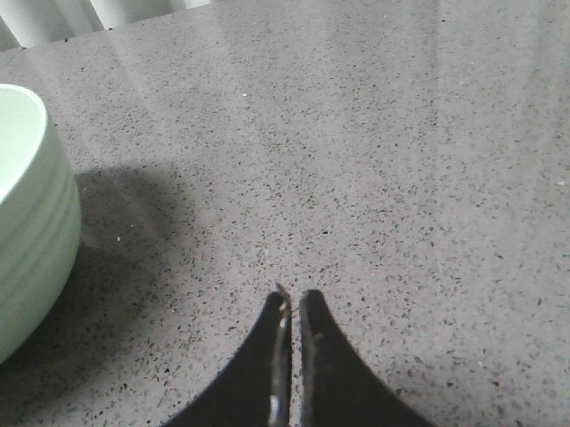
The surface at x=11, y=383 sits 224mm from the camera.
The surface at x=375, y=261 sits 229mm from the camera.
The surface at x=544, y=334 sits 184mm from the camera.
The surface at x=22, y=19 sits 580mm from the camera.
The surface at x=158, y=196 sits 308mm from the camera.
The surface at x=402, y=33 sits 396mm from the camera.
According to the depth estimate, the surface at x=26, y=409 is 212mm from the camera.
